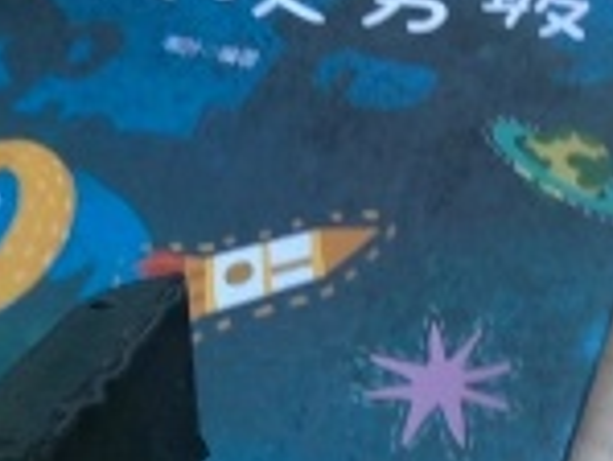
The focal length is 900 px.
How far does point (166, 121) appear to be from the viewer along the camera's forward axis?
185 millimetres

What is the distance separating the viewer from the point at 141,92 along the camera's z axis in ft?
0.633

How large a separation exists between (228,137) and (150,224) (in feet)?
0.076

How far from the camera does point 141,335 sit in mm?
82

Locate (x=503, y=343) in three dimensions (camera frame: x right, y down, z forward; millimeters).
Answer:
(31, 18, 137)

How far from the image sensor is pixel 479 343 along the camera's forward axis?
13.8 cm

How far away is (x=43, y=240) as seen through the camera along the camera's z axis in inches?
6.84

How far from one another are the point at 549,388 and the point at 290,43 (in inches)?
3.79

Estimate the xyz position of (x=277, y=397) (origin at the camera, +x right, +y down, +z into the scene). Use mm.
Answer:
(-4, 26, 142)

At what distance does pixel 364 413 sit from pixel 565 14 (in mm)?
94

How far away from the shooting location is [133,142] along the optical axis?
0.605ft

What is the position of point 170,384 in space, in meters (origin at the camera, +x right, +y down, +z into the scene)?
(-0.012, 0.015, 0.087)

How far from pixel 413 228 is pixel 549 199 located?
0.024 metres

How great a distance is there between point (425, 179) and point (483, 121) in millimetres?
17

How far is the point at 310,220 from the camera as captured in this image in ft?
0.530

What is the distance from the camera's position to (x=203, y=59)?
0.638 feet

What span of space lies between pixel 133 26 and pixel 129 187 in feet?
0.156

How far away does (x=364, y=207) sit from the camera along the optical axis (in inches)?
6.32
